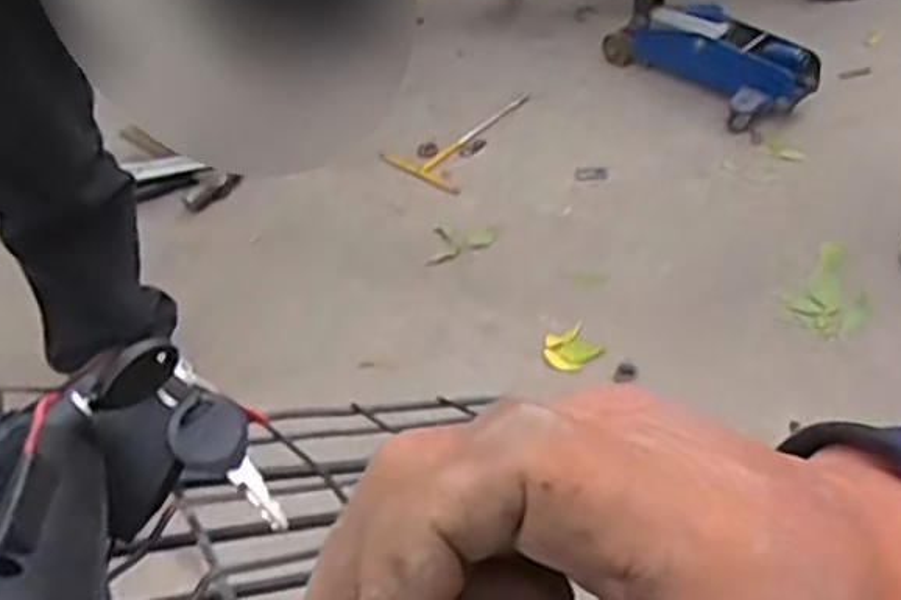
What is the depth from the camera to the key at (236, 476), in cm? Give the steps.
Edge pixels: (192, 393), (283, 531)
True size across the view ≈ 6.1 cm
Apparent size = √((283 − 192)² + (531 − 393)²) = 165 px
Focal length ≈ 910 px
Distance from the camera = focal length × true size ÷ apparent size = 910 × 6.1 ÷ 165 = 33.6 cm
